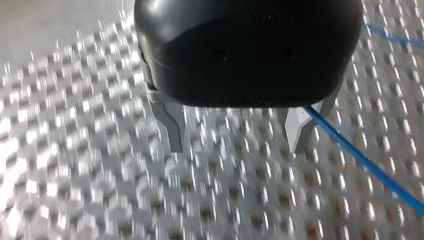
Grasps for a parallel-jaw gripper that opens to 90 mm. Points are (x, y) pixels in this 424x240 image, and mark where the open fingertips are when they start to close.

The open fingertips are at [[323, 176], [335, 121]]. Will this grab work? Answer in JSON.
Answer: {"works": true}

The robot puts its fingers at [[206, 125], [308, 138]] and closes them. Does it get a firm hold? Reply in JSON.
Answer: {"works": false, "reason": "finger_hits_object"}

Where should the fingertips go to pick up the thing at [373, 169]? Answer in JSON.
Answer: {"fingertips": [[328, 195], [334, 107]]}

